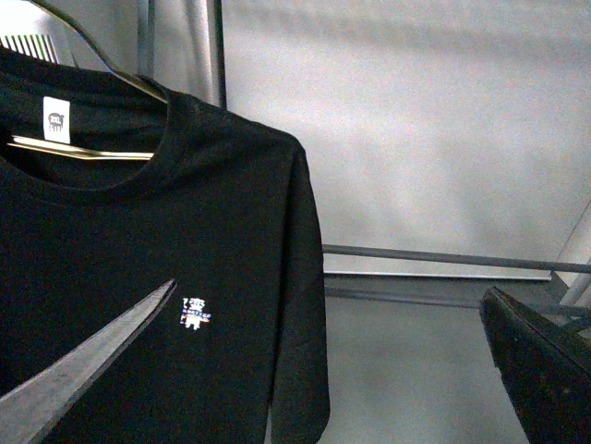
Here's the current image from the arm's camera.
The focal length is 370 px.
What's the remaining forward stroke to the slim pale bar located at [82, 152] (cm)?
19.5 centimetres
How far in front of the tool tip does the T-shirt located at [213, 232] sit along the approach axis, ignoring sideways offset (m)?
0.201 metres
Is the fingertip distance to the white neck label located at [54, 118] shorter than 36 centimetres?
yes
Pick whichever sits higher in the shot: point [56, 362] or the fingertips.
the fingertips
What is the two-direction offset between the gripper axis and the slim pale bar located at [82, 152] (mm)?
left 174 millimetres; down 24 millimetres
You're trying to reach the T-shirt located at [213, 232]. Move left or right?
left
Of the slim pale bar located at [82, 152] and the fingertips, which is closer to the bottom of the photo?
the fingertips
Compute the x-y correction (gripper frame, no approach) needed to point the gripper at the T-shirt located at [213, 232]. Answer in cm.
left 8.2 centimetres; down 10.0 centimetres
